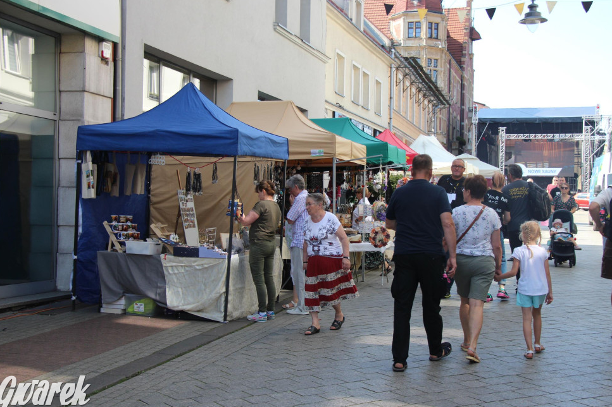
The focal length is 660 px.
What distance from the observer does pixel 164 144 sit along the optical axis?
302 inches

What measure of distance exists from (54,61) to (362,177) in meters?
7.49

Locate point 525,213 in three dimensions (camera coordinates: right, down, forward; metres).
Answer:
(3.29, 0.15, 9.86)

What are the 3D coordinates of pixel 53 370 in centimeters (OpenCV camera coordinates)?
(-213, 140, 557)

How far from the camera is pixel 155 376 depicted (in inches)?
216

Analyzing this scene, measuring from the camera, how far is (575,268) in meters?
14.0

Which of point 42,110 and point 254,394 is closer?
point 254,394

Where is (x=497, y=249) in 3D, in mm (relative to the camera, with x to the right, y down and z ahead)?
(1759, 422, 6054)

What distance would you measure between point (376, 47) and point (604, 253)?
2219cm

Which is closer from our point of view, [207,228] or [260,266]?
[260,266]

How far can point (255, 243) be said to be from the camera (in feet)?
26.0

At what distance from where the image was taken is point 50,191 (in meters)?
9.18

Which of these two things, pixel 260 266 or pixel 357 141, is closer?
pixel 260 266

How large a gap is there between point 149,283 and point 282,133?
3.81 metres

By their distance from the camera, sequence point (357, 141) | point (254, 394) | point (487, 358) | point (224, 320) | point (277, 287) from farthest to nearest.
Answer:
1. point (357, 141)
2. point (277, 287)
3. point (224, 320)
4. point (487, 358)
5. point (254, 394)

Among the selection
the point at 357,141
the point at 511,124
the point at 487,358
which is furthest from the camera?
the point at 511,124

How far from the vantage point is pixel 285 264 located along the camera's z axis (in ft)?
34.2

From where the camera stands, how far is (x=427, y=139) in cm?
2156

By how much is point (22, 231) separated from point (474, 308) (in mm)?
6023

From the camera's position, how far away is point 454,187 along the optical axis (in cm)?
1000

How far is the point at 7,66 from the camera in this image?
8413mm

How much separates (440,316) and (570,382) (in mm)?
1198

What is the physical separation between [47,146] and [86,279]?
1.98 meters
